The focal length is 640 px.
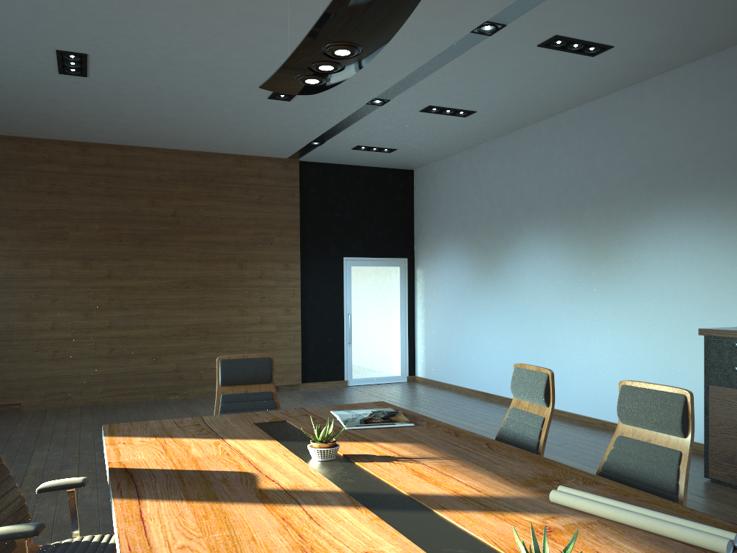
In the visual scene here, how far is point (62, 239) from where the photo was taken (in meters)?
8.85

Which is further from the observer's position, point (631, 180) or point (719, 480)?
point (631, 180)

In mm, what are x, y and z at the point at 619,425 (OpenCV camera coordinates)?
(1186, 564, 3015)

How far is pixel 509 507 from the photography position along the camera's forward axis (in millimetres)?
2179

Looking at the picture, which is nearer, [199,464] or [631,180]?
[199,464]

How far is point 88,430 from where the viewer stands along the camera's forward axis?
289 inches

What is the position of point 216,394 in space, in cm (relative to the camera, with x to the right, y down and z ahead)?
(-103, 61, 434)

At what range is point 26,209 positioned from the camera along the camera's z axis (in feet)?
28.4

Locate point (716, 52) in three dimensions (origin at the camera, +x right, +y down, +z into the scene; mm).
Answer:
(3175, -2314, 5817)

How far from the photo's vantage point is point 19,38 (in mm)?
5369

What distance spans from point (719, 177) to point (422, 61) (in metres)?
2.92

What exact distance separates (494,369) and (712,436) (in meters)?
4.08

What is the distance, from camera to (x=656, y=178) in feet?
21.2

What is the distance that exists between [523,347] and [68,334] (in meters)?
6.26

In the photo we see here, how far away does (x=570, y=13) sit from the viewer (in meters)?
4.98

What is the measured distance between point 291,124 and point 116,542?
22.4 feet

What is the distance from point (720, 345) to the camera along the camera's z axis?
5.03 m

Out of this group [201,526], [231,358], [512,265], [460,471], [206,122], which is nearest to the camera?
[201,526]

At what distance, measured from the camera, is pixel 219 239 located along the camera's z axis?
9.73 metres

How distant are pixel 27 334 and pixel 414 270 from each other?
609 centimetres

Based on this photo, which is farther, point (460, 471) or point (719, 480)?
point (719, 480)

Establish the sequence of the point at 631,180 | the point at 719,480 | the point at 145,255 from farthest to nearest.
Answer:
the point at 145,255
the point at 631,180
the point at 719,480

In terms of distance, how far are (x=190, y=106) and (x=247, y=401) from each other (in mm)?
4336
